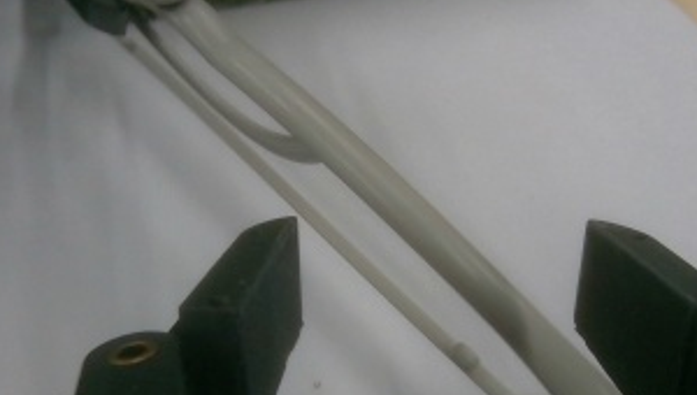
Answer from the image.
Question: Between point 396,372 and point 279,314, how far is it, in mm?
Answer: About 151 mm apart.

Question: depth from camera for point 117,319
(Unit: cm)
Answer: It's about 23.8 cm away.

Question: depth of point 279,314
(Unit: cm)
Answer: The depth is 8.8 cm.

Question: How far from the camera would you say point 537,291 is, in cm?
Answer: Its depth is about 24.6 cm.

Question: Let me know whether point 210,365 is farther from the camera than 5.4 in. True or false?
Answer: false

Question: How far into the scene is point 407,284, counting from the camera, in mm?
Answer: Around 248 mm.

